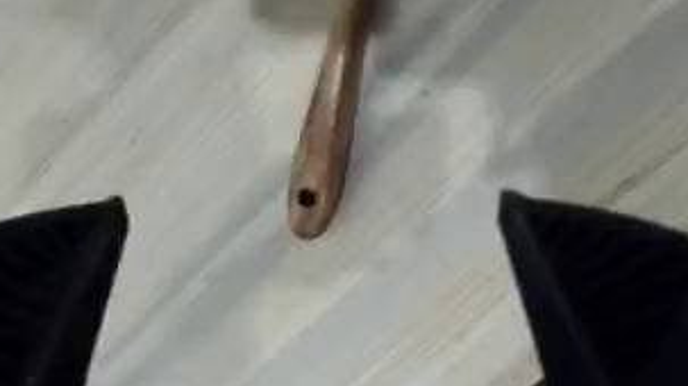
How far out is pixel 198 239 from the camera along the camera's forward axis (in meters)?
0.41

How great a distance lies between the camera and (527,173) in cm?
37.9

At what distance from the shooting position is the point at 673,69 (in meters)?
0.36

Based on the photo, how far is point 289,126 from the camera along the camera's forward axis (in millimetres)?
381

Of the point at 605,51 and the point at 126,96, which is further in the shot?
the point at 126,96

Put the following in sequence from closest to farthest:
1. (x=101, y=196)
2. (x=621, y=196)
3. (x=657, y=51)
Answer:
(x=657, y=51) < (x=621, y=196) < (x=101, y=196)

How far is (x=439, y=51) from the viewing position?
0.36m

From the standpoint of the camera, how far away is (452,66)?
36.4 centimetres

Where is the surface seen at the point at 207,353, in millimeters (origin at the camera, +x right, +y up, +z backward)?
(-70, -82, -430)

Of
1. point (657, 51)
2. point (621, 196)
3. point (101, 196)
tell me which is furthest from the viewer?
point (101, 196)

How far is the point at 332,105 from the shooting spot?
1.177 feet

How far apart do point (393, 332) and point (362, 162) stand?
89mm

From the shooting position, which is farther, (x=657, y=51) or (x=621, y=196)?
(x=621, y=196)

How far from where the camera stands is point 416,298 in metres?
0.41

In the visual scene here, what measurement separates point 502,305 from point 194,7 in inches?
7.90

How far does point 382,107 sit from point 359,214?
0.175 ft

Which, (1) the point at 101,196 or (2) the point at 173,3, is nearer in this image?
(2) the point at 173,3

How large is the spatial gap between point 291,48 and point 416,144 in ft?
0.23

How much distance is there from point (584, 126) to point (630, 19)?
49mm

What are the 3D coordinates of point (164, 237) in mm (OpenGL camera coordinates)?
(-89, -22, -408)

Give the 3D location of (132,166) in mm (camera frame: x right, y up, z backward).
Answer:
(-102, 13, -396)

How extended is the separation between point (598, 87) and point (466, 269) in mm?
103

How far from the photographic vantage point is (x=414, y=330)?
1.356ft
